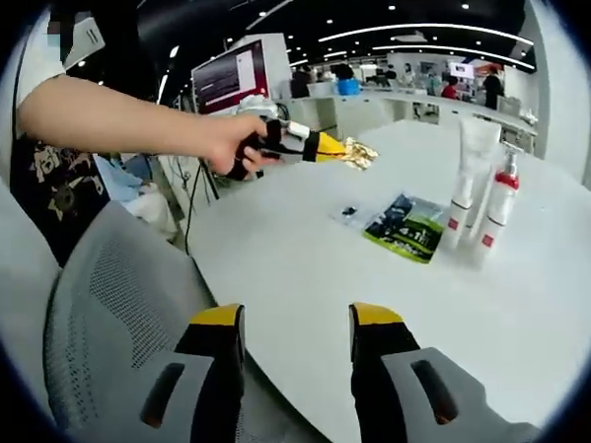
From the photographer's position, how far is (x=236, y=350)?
0.071m

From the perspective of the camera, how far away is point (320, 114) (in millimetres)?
3537

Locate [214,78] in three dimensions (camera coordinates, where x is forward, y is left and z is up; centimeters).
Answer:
(59.5, 30.1, 52.6)

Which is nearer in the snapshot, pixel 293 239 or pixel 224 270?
pixel 224 270

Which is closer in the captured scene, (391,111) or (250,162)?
(250,162)

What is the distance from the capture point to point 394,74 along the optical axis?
3771mm

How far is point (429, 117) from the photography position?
338.5 centimetres

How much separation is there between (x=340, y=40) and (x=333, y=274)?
581.8cm

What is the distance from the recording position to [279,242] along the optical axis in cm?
34.0

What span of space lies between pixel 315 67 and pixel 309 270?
17.599 feet

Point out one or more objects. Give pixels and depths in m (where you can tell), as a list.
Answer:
- white table (305, 268): 0.285 m
- grey mesh chair (108, 308)
- white tube (470, 170): 0.186 m
- crumpled gold sachet (361, 156): 0.310 m
- red screen (231, 76): 0.569 m

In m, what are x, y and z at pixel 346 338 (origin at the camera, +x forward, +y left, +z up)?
(0.191, -0.054, -0.125)

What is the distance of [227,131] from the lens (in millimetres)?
258

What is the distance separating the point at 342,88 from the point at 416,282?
3168 mm

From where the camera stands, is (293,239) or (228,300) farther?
(293,239)

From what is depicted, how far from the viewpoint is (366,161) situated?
1.022ft

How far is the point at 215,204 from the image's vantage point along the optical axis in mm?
494

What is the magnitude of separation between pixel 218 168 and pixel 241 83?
0.491 meters
